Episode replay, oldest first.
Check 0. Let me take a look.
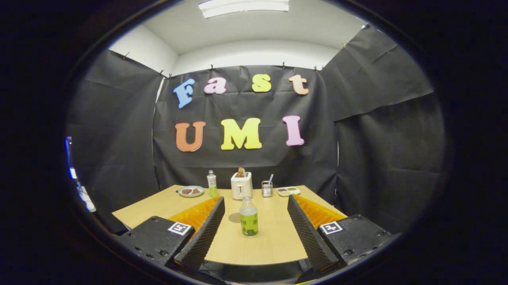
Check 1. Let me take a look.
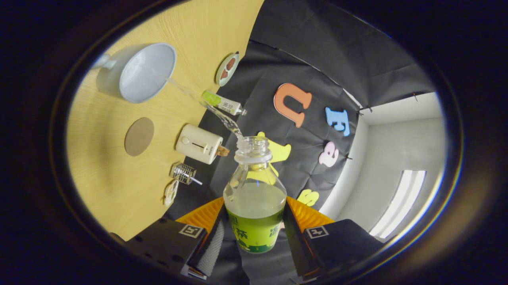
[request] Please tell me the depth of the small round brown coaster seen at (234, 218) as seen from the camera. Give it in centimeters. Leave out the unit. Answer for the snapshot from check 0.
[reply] 51.3
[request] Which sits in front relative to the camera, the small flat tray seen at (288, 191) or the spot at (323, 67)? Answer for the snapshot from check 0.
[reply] small flat tray seen at (288, 191)
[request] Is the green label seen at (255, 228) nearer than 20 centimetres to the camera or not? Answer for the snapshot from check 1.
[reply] Yes.
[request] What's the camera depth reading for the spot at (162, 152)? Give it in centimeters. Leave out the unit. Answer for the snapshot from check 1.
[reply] 40.5
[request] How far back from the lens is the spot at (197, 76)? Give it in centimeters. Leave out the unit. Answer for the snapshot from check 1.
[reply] 39.5
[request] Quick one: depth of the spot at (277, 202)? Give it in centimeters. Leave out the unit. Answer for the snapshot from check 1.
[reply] 9.8
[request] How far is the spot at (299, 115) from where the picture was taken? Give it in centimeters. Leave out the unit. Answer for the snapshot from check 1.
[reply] 88.2
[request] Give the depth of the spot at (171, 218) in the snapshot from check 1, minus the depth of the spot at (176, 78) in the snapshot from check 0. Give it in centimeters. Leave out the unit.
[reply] -40.7
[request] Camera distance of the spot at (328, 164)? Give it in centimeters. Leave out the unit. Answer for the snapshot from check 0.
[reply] 103.0
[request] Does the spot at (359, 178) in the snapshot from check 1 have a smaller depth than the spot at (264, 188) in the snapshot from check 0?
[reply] No.
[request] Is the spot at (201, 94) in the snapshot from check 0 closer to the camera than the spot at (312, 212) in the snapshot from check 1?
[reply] No.
